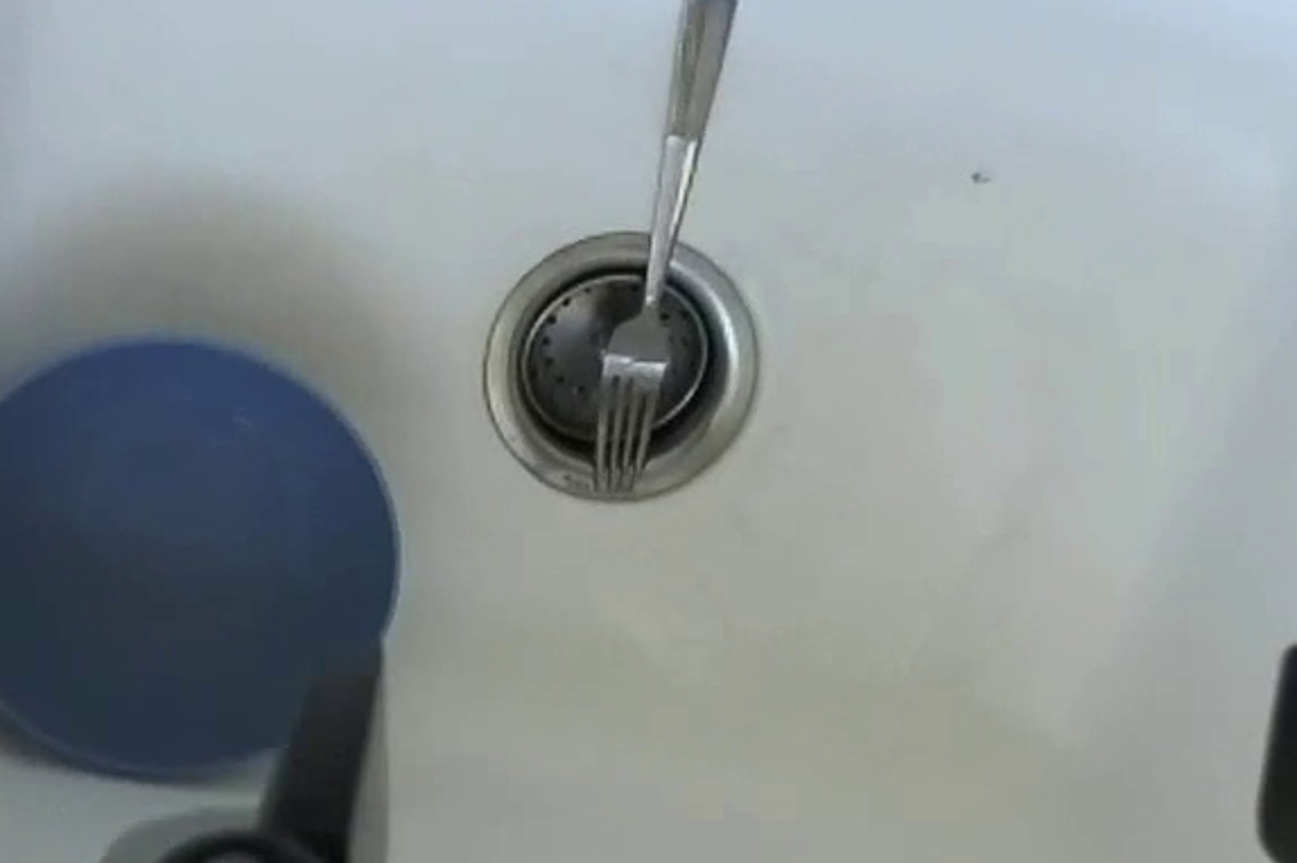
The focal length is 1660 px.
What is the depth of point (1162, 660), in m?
0.72
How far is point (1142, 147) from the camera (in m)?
0.65
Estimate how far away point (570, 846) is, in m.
0.70
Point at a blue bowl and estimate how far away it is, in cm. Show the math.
Pixel: (159, 543)
Edges: (5, 713), (311, 393)
Span in pixels = sqrt((311 - 5)^2 + (713 - 393)^2) = 443 px
Actual span: about 16.3 cm
Depth = focal length * actual span / span in pixels = 1660 * 16.3 / 443 = 61.1 cm
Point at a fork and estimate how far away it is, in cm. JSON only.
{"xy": [631, 362], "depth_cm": 68.4}
